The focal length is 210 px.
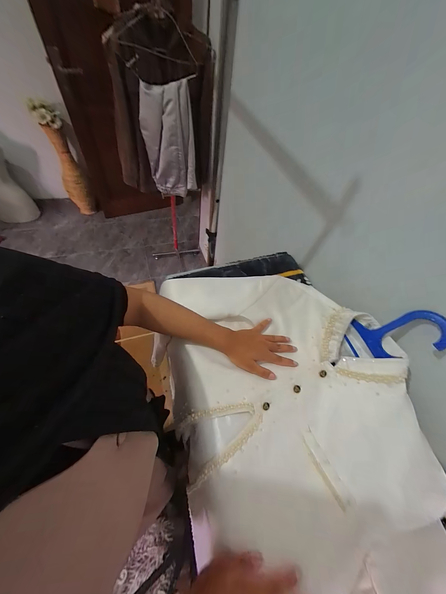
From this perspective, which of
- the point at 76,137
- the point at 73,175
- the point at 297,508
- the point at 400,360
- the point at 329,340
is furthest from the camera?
the point at 73,175

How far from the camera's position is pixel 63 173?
1.66m

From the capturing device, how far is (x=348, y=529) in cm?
29.5

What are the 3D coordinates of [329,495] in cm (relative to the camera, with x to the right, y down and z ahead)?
(16.7, 31.0, 32.3)

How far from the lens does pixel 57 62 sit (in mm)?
1113

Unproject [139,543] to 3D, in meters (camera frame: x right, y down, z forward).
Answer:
(-0.225, 0.669, 0.561)

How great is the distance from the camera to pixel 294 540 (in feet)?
0.96

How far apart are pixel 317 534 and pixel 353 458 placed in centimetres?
11.9

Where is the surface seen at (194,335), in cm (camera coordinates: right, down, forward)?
(-5.7, 7.7, 41.5)

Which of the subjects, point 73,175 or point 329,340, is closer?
point 329,340

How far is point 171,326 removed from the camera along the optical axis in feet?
1.34

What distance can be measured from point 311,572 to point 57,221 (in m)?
2.52

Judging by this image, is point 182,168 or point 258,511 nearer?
point 258,511

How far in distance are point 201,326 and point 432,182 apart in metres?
0.54

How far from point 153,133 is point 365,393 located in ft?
4.04

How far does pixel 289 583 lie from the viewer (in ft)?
0.86

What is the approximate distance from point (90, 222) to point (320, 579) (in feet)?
8.06

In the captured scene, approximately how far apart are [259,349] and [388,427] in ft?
0.81

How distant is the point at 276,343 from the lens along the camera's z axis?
18.18 inches

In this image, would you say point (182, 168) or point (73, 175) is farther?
point (73, 175)

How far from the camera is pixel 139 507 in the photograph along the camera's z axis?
8.45 inches

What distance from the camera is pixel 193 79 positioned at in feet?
2.64

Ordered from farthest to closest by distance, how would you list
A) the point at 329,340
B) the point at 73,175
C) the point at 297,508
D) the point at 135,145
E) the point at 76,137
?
the point at 73,175 → the point at 76,137 → the point at 135,145 → the point at 329,340 → the point at 297,508
